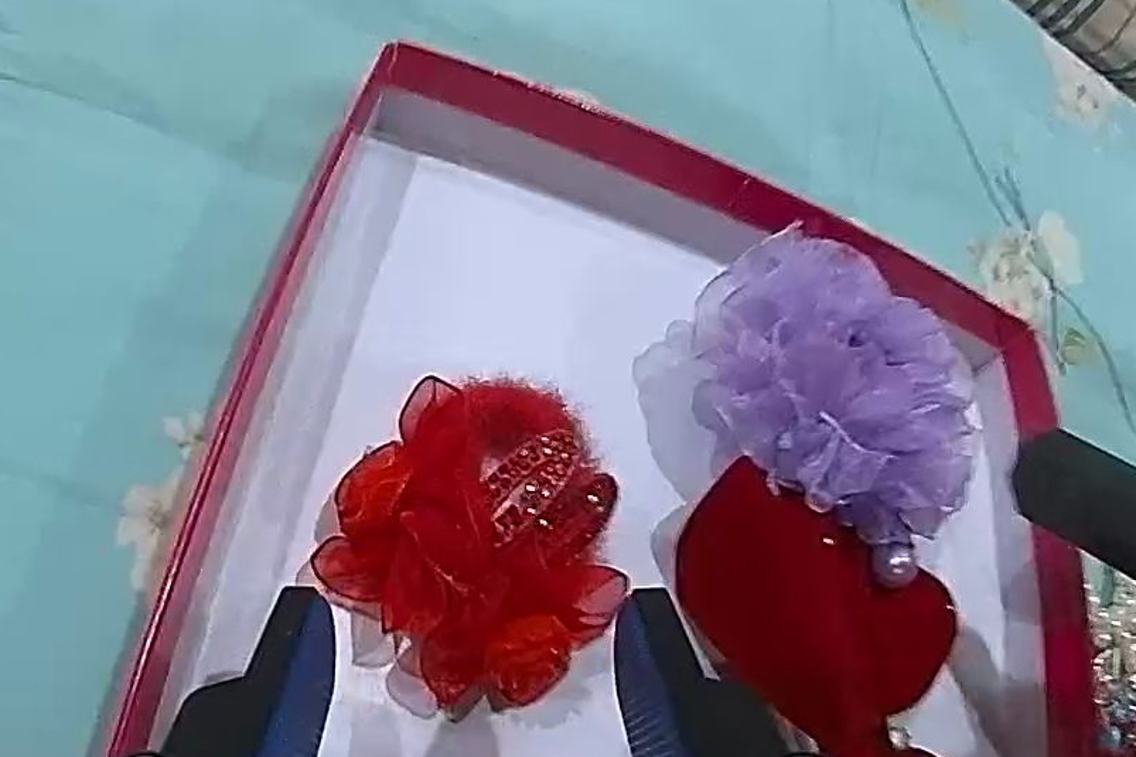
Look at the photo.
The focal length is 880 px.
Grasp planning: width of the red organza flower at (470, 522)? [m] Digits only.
0.050

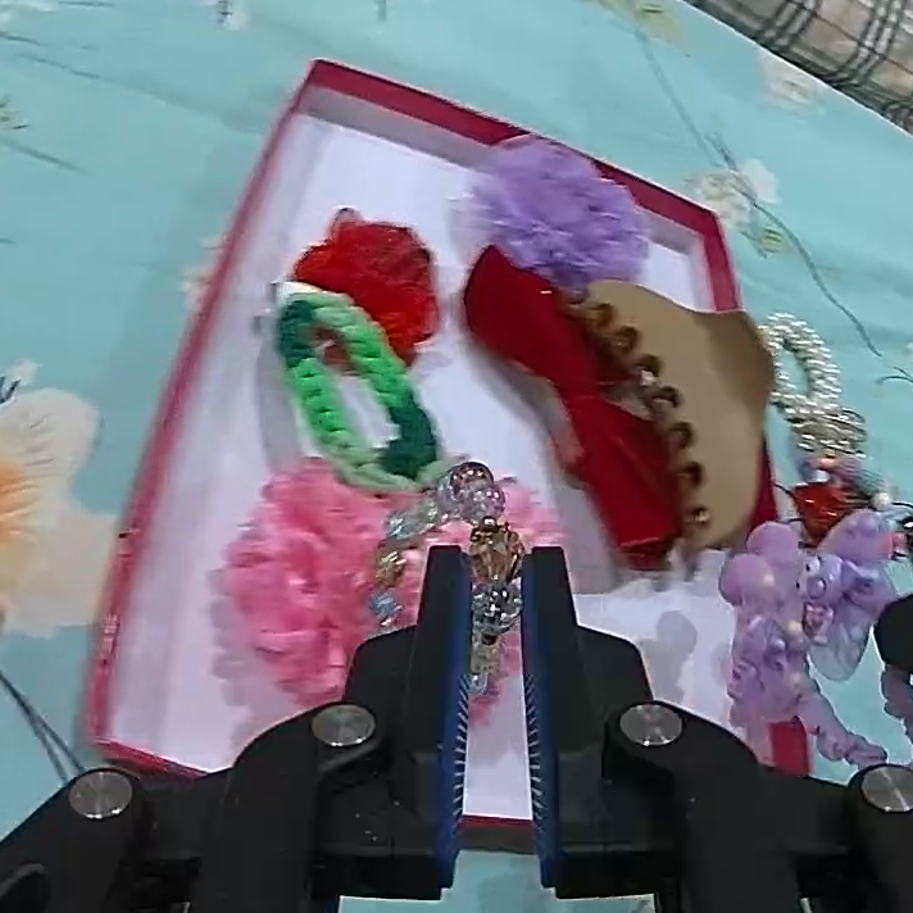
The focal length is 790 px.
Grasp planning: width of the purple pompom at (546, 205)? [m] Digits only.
0.078

